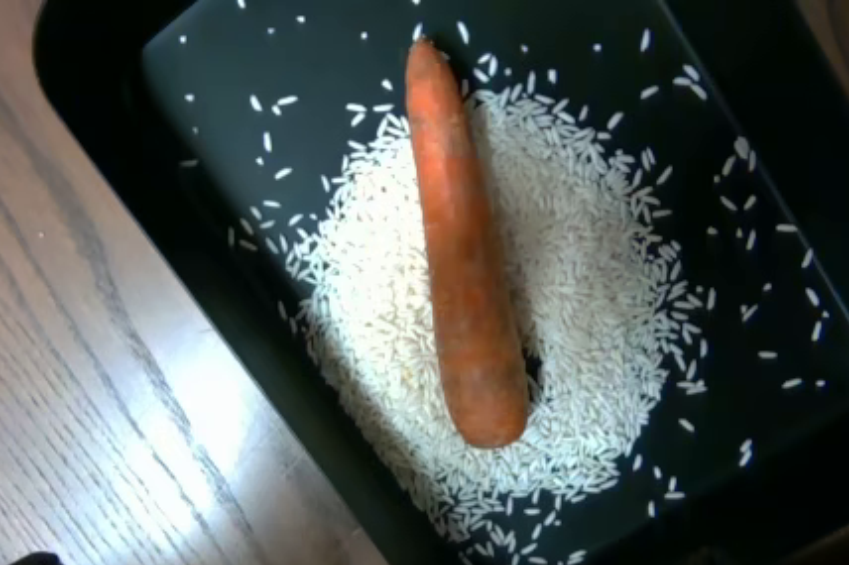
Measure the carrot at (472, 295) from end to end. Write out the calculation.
Real size ~ 12.8 cm
Endpoints: (439, 52), (493, 447)
Size in pixels = sqrt((493 - 439)**2 + (447 - 52)**2) = 399 px
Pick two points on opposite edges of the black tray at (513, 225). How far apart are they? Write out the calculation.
Real size ~ 18.8 cm
Endpoints: (254, 378), (817, 48)
Size in pixels = sqrt((817 - 254)**2 + (378 - 48)**2) = 653 px
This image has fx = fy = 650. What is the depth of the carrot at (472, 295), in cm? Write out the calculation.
Distance from the camera = focal length * real size / size in pixels = 650 * 12.8 / 399 = 20.9 cm
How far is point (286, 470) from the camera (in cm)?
25.4
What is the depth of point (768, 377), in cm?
22.8
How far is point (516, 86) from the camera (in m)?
0.21
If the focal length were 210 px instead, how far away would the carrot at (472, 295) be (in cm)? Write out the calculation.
Distance from the camera = focal length * real size / size in pixels = 210 * 12.8 / 399 = 6.7 cm
